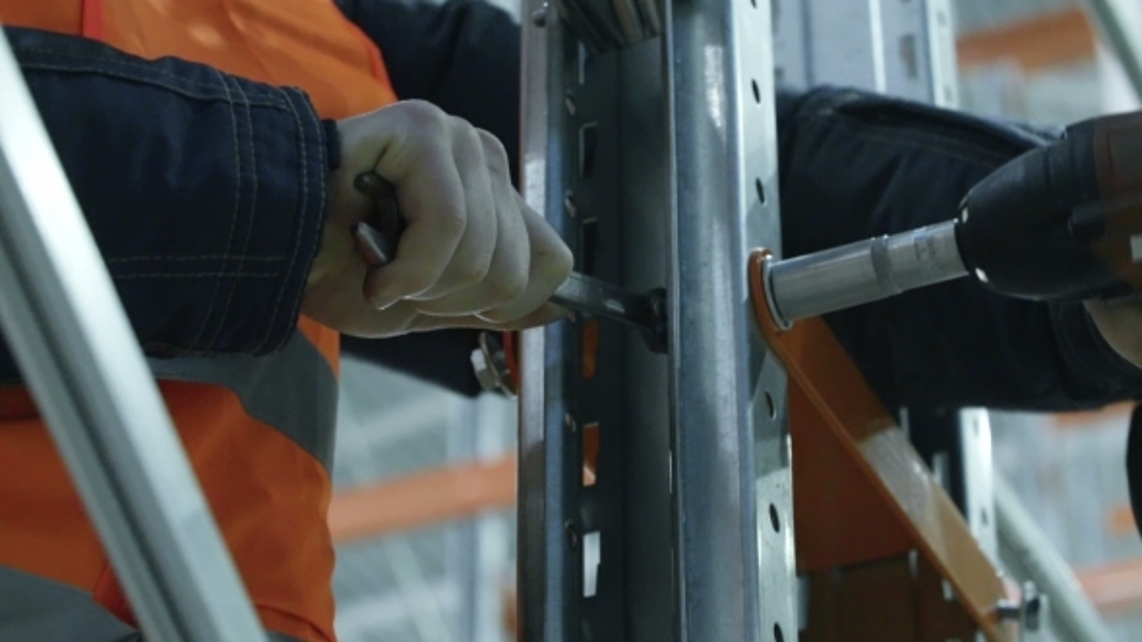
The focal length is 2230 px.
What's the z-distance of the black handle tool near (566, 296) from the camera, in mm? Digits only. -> 1127
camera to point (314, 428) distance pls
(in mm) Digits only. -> 1247
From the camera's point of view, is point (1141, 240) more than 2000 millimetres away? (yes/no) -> No
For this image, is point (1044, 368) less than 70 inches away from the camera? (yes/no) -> Yes
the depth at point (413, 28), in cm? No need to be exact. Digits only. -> 147
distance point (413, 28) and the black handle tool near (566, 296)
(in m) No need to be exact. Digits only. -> 0.40
